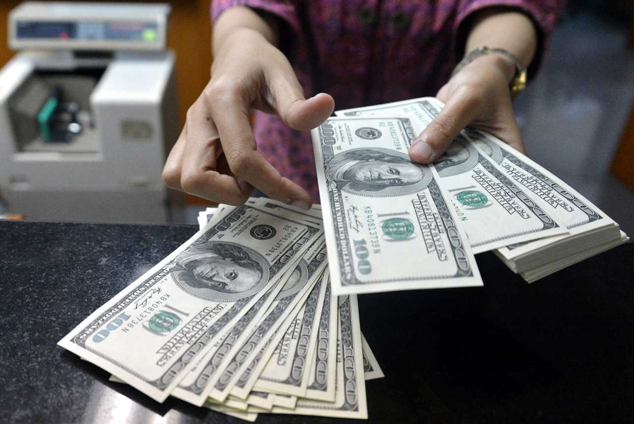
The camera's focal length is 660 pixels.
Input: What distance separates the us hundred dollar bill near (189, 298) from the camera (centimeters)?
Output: 34.5
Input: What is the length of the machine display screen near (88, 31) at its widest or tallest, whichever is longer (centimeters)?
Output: 15.8
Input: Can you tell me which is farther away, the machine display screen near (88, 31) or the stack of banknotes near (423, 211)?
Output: machine display screen
